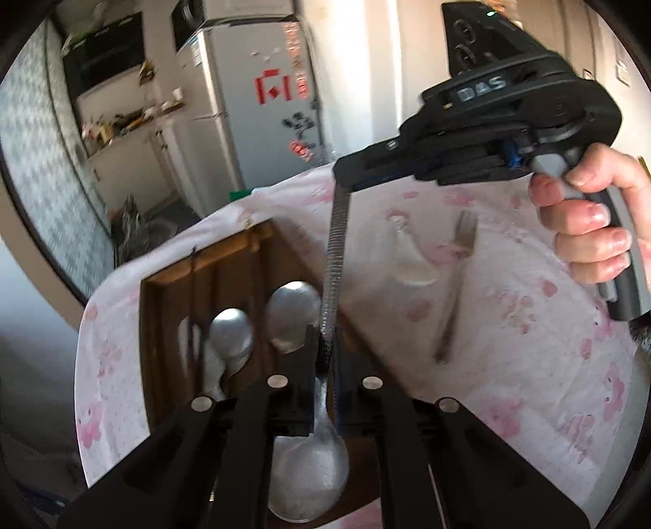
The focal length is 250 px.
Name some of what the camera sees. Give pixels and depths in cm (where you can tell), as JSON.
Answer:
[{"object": "pink patterned tablecloth", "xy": [509, 366], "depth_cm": 15.4}, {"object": "white ceramic spoon", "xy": [411, 261], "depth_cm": 25.0}, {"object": "fork", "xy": [460, 261], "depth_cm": 24.2}, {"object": "fridge", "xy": [252, 114], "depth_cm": 68.7}, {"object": "ribbed handle", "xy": [334, 261]}, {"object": "wooden tray", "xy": [171, 285], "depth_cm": 24.8}]

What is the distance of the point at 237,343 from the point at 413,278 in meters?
0.170

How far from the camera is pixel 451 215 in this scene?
30.0 cm

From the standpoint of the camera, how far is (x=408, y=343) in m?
0.187

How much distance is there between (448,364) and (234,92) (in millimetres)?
849

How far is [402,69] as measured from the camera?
681 millimetres

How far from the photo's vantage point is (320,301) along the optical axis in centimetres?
19.7

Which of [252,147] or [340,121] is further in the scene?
[340,121]

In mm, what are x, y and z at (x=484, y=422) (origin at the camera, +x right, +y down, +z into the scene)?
(119, 112, 129)

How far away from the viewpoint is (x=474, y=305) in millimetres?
201

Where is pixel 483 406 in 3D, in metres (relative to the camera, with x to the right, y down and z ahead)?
(0.120, 0.103, 0.138)

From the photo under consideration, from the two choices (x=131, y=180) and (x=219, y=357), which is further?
(x=131, y=180)

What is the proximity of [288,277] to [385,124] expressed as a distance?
0.832 metres

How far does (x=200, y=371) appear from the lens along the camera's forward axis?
6.93 inches

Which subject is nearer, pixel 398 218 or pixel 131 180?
pixel 398 218

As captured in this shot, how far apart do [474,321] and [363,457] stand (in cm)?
14.7

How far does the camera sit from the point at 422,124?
89mm

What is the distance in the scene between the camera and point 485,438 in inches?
1.80
